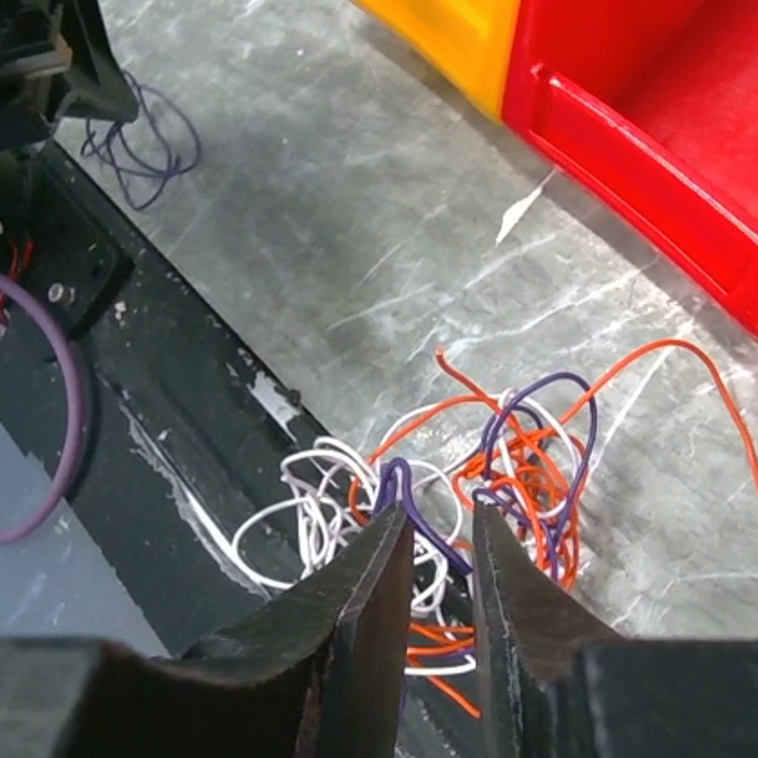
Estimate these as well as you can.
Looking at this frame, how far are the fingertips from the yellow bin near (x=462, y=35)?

About 0.182 m.

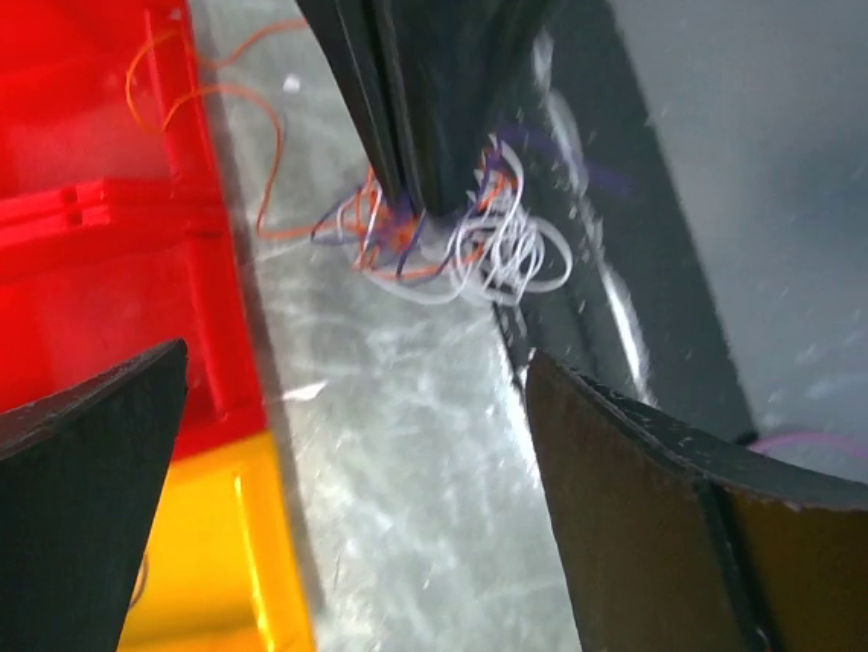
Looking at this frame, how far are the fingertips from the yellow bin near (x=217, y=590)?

About 0.251 m.

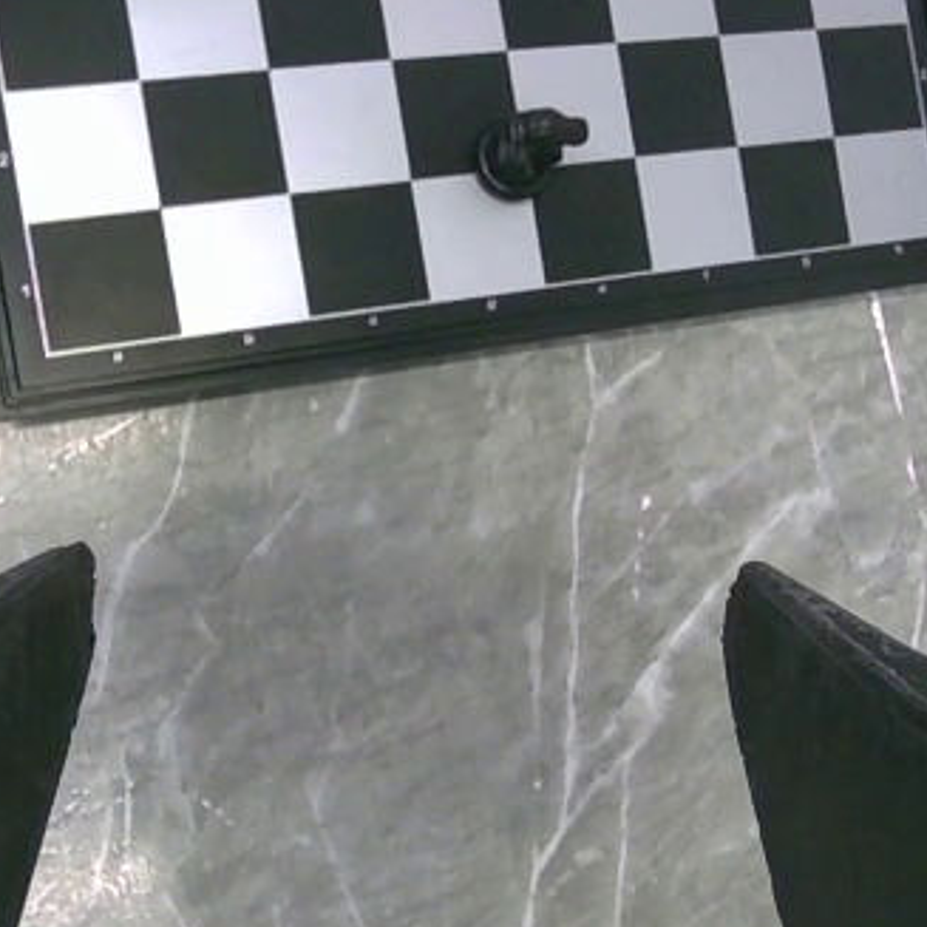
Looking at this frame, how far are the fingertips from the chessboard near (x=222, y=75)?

About 0.209 m.

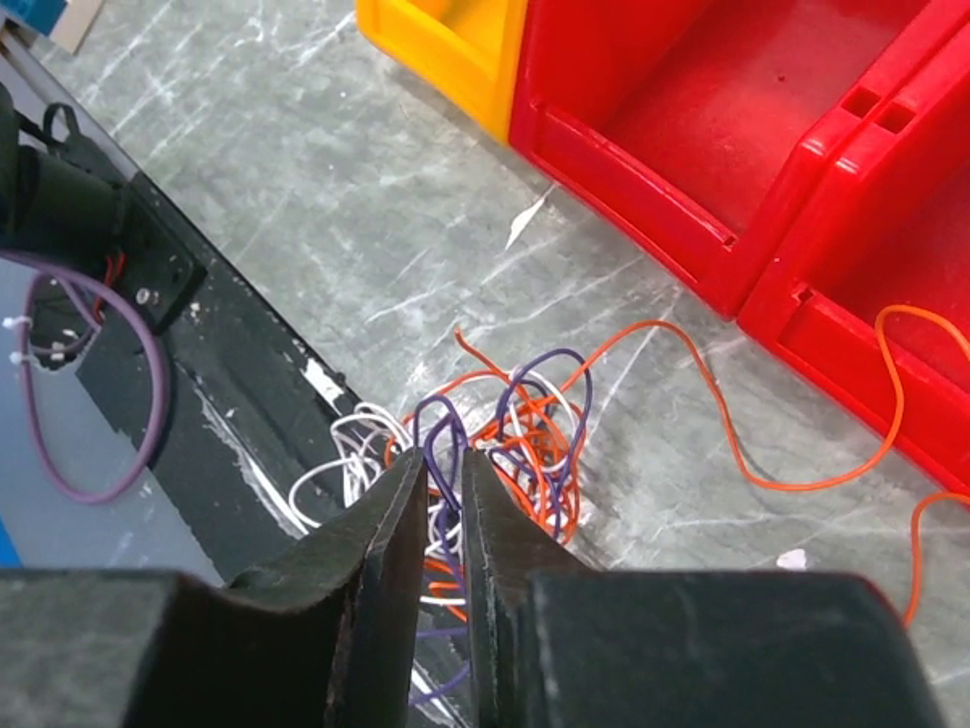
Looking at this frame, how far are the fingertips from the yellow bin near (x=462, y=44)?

About 0.204 m.

